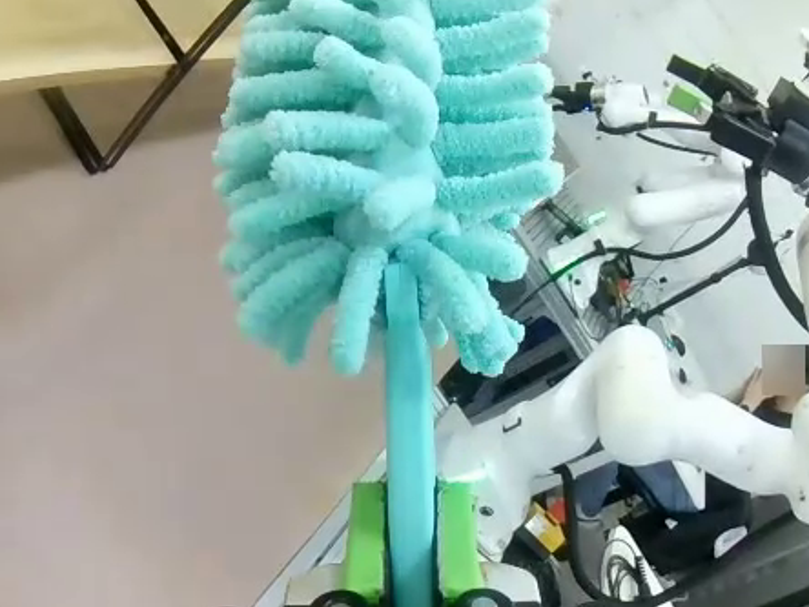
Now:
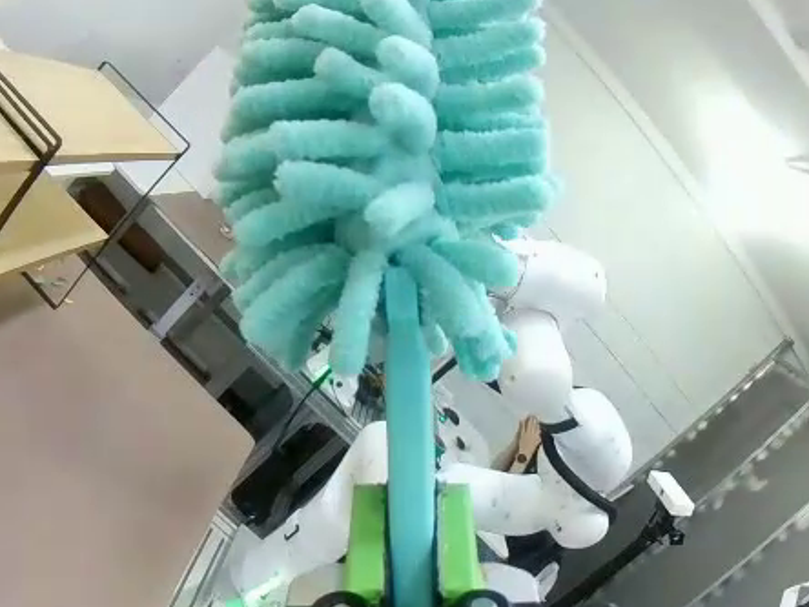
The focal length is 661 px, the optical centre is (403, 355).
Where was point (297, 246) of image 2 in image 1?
moved
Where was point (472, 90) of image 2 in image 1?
moved
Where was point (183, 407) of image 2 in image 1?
hidden
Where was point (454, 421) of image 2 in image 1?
[680, 351]
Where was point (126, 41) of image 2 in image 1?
out of view
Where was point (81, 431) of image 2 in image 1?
hidden
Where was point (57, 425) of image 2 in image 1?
hidden
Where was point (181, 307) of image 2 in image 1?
hidden
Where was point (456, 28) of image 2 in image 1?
moved
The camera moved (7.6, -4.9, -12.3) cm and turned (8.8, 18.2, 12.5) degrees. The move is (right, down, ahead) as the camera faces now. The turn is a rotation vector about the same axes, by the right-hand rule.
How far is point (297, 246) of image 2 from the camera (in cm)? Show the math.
In image 1: it moved, so can't triangulate
Depth by eye ≈ 13.2 cm
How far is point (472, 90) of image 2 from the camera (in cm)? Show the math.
In image 1: it moved, so can't triangulate
Depth by eye ≈ 13.0 cm
